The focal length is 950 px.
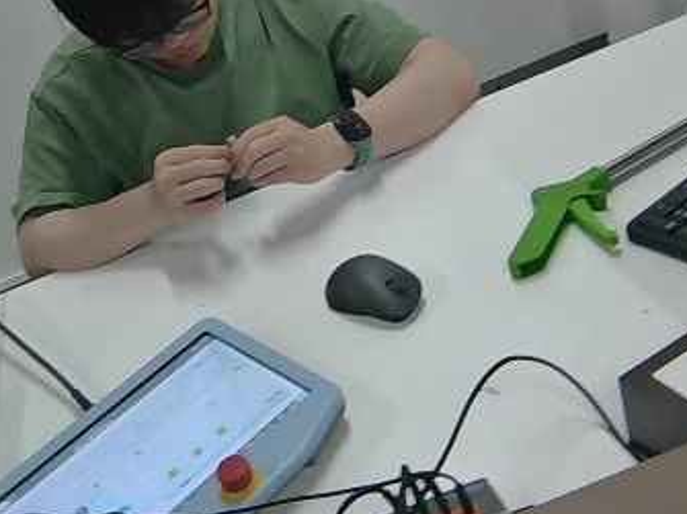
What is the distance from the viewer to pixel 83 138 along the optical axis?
1233mm

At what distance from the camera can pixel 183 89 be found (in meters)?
1.222

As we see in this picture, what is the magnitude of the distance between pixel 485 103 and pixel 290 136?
301 mm

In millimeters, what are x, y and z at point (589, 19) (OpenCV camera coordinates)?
(662, -647, 2633)

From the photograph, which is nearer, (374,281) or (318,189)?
(374,281)

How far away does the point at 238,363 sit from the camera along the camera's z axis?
899 mm

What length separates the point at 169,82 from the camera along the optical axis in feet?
4.001

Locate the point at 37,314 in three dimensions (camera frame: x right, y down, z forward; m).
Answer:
(-0.369, 0.071, 1.122)

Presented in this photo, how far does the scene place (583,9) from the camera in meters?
2.614

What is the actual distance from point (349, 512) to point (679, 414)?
251 millimetres

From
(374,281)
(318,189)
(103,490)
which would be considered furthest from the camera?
(318,189)

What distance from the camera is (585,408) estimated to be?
31.03 inches

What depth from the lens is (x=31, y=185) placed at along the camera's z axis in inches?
48.26

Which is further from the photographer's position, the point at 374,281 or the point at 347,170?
the point at 347,170

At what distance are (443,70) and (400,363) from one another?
472 millimetres

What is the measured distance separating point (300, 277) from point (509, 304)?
0.236 m

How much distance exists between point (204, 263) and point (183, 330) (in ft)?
0.404

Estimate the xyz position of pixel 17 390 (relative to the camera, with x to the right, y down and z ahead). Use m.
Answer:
(-0.354, 0.146, 1.011)

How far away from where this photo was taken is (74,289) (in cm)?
114.8

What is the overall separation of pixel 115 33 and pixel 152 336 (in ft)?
1.171

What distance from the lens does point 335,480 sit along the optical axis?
31.28 inches

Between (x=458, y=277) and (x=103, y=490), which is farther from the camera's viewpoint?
(x=458, y=277)

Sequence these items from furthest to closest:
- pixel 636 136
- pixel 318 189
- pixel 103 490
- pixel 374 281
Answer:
pixel 318 189
pixel 636 136
pixel 374 281
pixel 103 490
